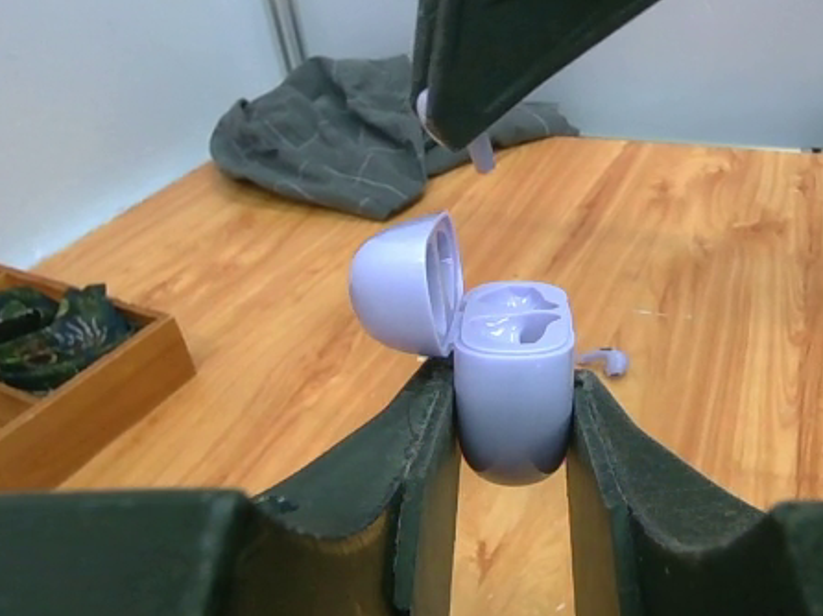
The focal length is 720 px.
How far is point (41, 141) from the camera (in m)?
0.651
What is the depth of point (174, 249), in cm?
63.6
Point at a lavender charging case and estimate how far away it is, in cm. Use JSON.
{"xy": [510, 340], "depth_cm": 11.8}
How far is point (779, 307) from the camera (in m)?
0.489
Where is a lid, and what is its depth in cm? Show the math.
Position in the image: (406, 272)
Opposite edges: (405, 222), (405, 351)
Size in the image = 351 - 222 = 129 px
Real size ≈ 2.2 cm
Distance = focal length × real size / size in the image = 720 × 2.2 / 129 = 12.3 cm
